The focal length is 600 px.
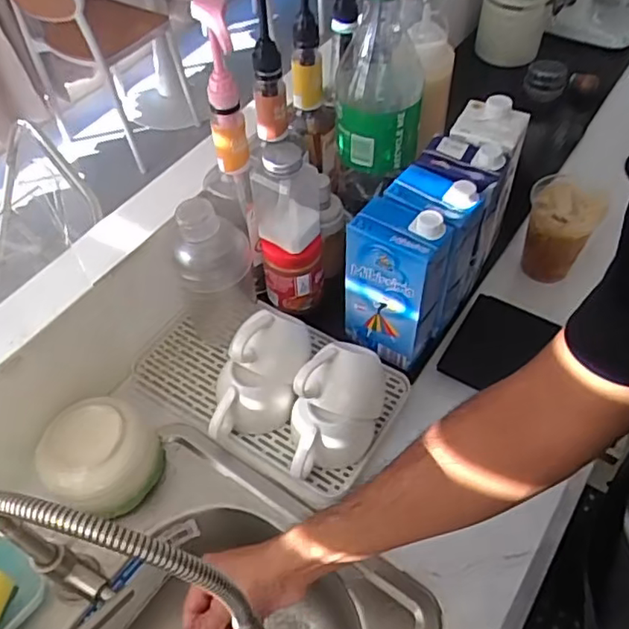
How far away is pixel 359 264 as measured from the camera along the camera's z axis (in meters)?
0.631

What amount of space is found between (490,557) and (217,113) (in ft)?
1.707

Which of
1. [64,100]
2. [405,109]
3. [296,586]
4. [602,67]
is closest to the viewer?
[296,586]

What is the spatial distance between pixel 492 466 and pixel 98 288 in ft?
1.394

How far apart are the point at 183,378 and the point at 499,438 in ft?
1.346

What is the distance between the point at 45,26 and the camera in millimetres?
1760

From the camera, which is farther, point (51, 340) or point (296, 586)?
point (51, 340)

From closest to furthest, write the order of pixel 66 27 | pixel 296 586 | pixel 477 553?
1. pixel 296 586
2. pixel 477 553
3. pixel 66 27

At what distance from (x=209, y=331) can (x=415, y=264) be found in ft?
0.980

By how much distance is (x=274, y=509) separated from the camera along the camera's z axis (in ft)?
2.068

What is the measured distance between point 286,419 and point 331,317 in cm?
22.1

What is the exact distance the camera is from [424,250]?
570mm

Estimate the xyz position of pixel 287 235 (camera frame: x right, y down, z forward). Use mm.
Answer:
(-31, -89, 677)

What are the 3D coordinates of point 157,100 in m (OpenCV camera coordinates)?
(-0.583, -0.793, 2.233)

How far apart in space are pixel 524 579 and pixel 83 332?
0.522 meters

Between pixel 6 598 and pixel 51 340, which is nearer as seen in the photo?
pixel 6 598

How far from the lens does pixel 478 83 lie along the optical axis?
3.434 feet

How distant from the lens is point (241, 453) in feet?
2.161

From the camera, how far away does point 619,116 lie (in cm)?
100.7

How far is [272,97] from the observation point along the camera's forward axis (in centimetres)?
64.3

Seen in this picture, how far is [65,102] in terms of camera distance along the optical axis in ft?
6.894

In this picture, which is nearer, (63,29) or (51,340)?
(51,340)

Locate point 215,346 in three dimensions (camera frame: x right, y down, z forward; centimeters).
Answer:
(-12.3, 4.0, 74.3)
